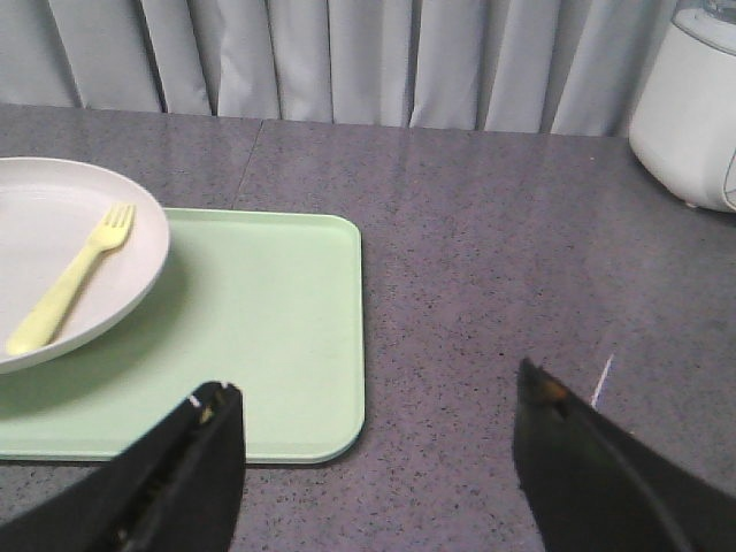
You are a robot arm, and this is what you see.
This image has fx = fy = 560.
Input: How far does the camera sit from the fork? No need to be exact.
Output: 398 millimeters.
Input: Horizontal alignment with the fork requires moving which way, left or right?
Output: Left.
